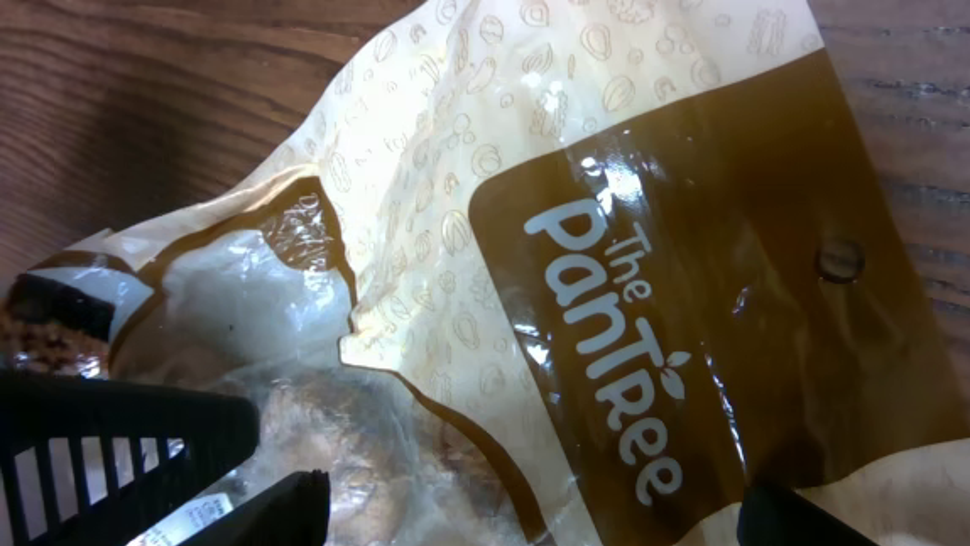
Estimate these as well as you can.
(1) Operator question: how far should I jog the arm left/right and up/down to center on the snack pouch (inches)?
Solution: right: 0.1 and up: 1.2
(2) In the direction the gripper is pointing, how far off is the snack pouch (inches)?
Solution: 0.8
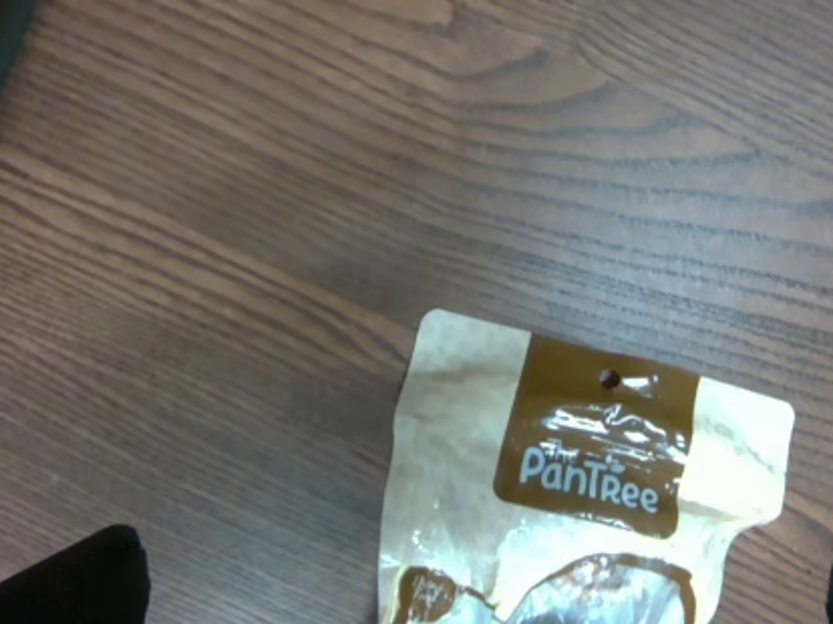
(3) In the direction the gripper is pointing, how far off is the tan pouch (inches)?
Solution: 4.9
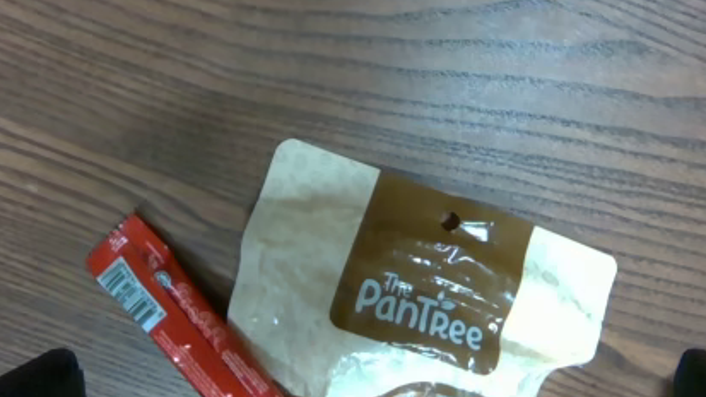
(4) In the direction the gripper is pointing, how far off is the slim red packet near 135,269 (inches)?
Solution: 4.8
